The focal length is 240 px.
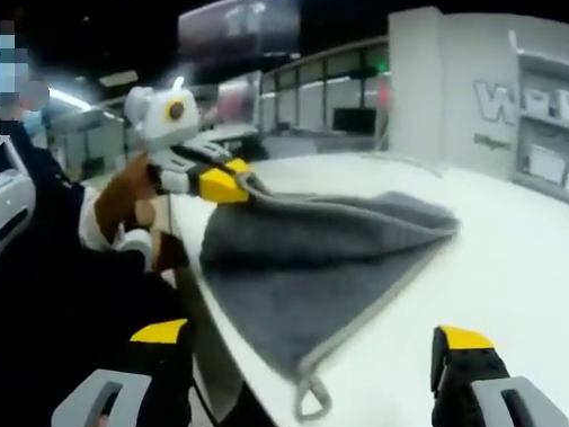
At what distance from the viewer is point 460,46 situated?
1.672 meters

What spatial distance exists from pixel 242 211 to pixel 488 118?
2864mm

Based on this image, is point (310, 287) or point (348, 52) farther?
point (348, 52)

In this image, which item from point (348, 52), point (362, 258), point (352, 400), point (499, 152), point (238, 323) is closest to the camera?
point (352, 400)

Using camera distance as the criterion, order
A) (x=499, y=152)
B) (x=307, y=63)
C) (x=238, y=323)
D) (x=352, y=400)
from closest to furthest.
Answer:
(x=352, y=400)
(x=238, y=323)
(x=499, y=152)
(x=307, y=63)

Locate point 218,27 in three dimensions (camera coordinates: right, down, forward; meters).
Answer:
(-0.307, -0.801, 0.776)

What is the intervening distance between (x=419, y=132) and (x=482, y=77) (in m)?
1.102

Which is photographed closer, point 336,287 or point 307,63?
point 336,287

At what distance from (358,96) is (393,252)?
421.8 centimetres

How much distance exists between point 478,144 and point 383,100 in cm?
129.1

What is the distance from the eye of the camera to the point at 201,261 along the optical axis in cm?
28.2

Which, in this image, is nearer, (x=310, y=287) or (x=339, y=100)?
(x=310, y=287)

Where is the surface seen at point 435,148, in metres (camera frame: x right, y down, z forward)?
(1.734, -0.778, 2.311)

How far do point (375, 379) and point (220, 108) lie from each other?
1.190 meters

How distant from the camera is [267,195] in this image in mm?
218

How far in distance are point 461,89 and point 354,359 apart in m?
2.996

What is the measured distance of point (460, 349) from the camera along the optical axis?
0.228 feet

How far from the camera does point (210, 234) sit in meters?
0.261

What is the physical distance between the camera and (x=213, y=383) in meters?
0.245

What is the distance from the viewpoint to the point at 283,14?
2.313ft

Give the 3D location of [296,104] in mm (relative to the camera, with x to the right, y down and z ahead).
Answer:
(247, -2504, 5084)

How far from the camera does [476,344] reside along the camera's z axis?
0.069 meters

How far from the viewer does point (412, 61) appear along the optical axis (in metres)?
2.170
